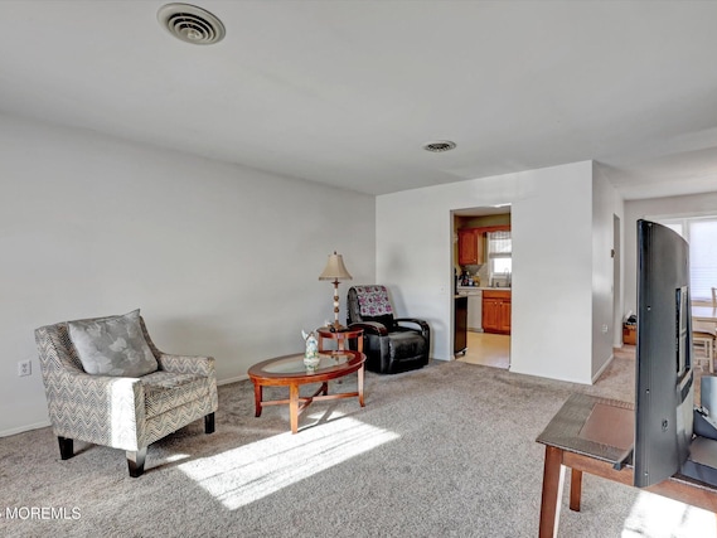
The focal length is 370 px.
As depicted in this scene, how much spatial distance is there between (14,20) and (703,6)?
3.10m

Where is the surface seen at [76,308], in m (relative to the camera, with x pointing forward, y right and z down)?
(3.03, -2.29, 0.32)

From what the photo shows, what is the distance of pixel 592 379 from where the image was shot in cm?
398

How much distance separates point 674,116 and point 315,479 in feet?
11.7

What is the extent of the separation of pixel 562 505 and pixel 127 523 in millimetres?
2146

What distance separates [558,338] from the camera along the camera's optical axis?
13.5 feet

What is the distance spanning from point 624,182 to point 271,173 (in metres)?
4.54

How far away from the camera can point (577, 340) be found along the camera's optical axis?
3.98 meters

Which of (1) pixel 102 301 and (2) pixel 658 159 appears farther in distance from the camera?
(2) pixel 658 159

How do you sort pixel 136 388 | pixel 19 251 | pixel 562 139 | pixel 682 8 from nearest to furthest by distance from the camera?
pixel 682 8, pixel 136 388, pixel 19 251, pixel 562 139

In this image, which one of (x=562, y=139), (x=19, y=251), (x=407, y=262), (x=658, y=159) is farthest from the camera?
(x=407, y=262)

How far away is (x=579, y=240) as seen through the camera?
3.97 metres

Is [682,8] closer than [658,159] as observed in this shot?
Yes

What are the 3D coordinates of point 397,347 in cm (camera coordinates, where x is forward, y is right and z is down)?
(423, 44, 88)

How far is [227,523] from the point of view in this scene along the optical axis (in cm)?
178

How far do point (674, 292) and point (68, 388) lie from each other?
3004 millimetres

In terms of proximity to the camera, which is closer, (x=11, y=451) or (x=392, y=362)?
(x=11, y=451)

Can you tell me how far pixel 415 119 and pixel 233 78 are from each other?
4.37 ft

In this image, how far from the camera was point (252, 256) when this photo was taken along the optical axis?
4224 millimetres

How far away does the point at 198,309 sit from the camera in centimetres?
374

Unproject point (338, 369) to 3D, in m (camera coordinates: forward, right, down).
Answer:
(2.96, -0.16, 0.80)

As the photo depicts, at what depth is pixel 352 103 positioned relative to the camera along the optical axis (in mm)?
2584

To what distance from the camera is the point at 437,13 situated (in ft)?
5.49
